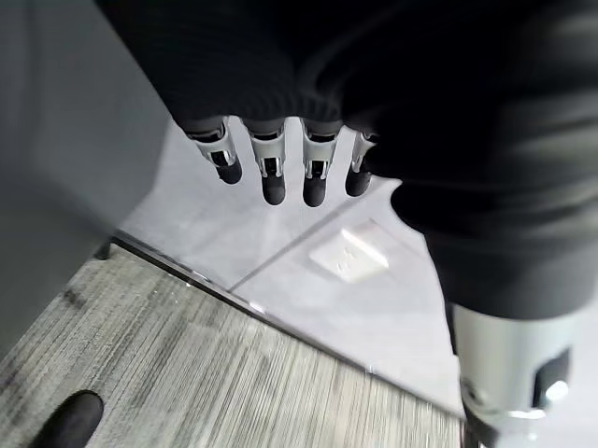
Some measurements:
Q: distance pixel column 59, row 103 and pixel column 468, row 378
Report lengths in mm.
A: approximately 194 mm
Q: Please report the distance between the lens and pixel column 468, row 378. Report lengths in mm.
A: approximately 91 mm
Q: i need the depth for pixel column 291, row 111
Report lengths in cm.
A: approximately 7.3 cm
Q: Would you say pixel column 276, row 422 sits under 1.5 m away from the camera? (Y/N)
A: Y
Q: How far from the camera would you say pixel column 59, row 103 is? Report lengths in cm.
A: approximately 12.9 cm
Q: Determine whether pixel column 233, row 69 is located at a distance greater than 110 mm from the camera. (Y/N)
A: N
